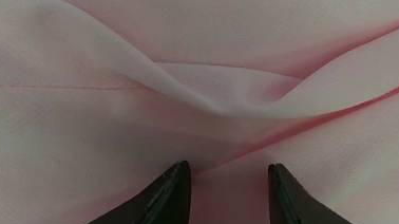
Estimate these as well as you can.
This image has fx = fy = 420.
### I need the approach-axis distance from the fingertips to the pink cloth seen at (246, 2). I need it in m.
approximately 0.047m

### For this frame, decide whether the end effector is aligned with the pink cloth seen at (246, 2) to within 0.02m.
no

